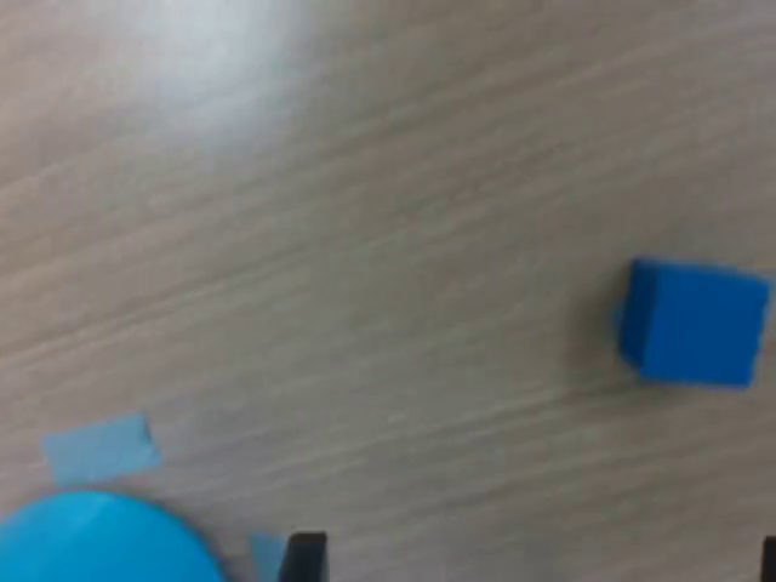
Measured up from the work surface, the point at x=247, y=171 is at 0.00m.
